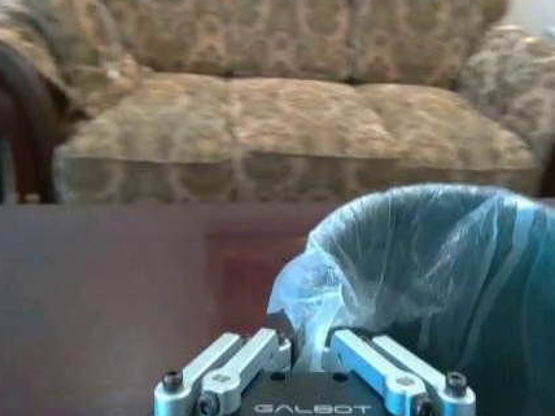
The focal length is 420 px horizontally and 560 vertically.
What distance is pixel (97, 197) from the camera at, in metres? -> Approximately 1.25 m
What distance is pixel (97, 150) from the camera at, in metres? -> Approximately 1.22 m
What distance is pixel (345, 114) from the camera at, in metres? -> Approximately 1.49 m
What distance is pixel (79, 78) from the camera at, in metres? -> Approximately 1.30 m
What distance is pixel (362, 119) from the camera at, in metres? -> Approximately 1.49 m
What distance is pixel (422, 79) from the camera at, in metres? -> Approximately 1.85 m
